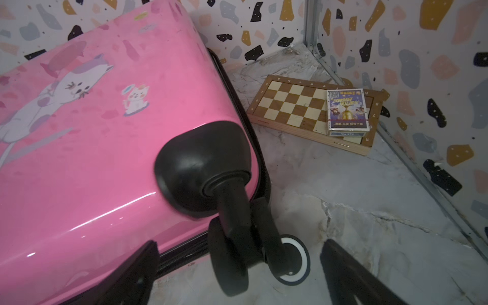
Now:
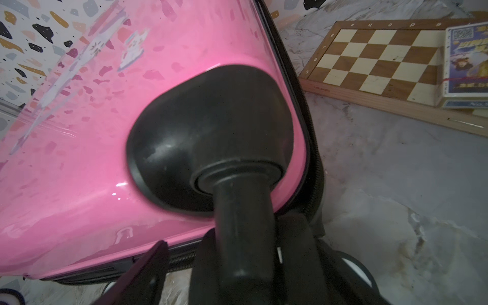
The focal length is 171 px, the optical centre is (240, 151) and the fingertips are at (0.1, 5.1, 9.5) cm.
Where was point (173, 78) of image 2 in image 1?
[182, 126]
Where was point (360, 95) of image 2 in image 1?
[287, 127]
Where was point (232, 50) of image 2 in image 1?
[219, 113]
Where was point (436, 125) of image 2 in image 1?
[330, 146]
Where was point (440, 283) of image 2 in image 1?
[340, 242]
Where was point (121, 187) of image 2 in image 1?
[152, 195]
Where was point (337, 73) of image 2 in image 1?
[272, 111]
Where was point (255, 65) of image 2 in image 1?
[232, 121]
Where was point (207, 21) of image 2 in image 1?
[200, 93]
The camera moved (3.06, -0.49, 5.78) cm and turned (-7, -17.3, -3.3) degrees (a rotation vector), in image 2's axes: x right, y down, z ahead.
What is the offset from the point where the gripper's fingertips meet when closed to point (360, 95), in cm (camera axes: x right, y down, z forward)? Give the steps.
Same point in image 1: (287, 127)
Lens distortion: small, but non-square pixels can throw off triangulation
Depth by eye ≈ 23.1 cm
Right of the camera ≈ 16.2 cm
Down from the camera ≈ -7.1 cm
Offset = (right, down, depth) - fingertips = (16.2, -7.1, 23.1) - (0.1, 5.1, 9.5) = (16.1, -12.2, 13.6) cm
Would closing now pinch that exact spot? no
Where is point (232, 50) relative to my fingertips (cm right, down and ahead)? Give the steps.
Same point in image 1: (219, 113)
Lens distortion: small
Without the rotation = (219, 113) rotated by (7, 17.3, 3.3) degrees = (274, 90)
Disparity in x = 274 - 232 = 42 px
Pixels from centre = 274 - 240 = 34 px
Depth = (focal length · move right - pixels from centre · move ahead) / disparity = (171 · 3.06 - 34 · 5.78) / 42 = (523.26 - 196.52) / 42 = 326.74 / 42 = 7.8 cm
Right of the camera ≈ -0.4 cm
Down from the camera ≈ -4.3 cm
Offset = (right, down, depth) - fingertips = (-0.4, -4.3, 7.8) - (0.1, 5.1, 9.5) = (-0.5, -9.4, -1.7) cm
Would closing now pinch that exact spot? no
